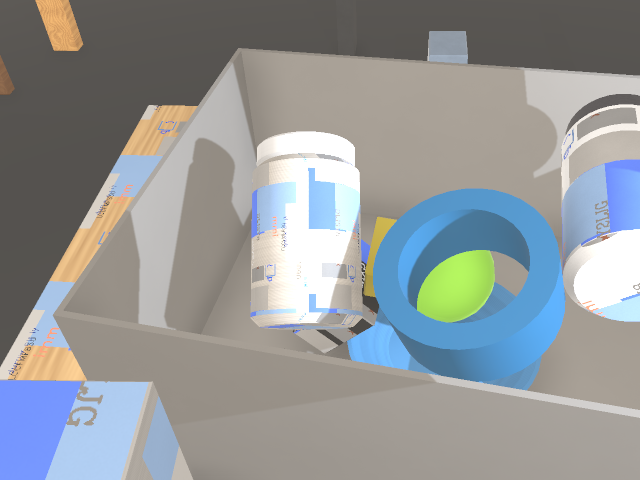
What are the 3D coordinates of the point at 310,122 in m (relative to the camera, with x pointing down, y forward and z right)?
(-0.106, 0.587, -0.009)

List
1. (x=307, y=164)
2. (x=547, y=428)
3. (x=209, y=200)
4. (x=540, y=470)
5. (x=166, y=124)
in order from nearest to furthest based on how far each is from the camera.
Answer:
(x=547, y=428) → (x=540, y=470) → (x=307, y=164) → (x=209, y=200) → (x=166, y=124)

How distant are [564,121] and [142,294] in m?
0.353

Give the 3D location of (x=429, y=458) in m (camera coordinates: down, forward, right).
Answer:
(0.119, 0.355, 0.060)

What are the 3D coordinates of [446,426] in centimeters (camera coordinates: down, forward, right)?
(9.4, 32.9, 6.4)

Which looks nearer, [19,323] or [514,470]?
[514,470]

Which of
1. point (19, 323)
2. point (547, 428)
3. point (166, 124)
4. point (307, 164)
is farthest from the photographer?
point (19, 323)

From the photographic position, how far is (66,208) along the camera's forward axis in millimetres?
2090

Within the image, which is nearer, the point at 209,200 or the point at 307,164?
the point at 307,164

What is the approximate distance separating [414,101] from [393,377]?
0.983 ft

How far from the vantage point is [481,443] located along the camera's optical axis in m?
0.332

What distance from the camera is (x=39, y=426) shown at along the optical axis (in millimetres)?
172

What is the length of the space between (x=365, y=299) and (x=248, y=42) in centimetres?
254.6

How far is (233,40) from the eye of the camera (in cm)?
286.4

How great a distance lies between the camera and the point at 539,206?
0.588 metres

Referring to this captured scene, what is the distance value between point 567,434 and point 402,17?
2.849 meters

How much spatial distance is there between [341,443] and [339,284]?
0.319ft

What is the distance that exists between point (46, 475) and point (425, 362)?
0.264 meters

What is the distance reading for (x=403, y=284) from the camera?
0.399m

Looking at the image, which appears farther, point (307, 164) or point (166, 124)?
point (166, 124)

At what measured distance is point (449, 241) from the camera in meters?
0.424

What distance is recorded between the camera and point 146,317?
447 mm

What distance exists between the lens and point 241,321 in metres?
0.555
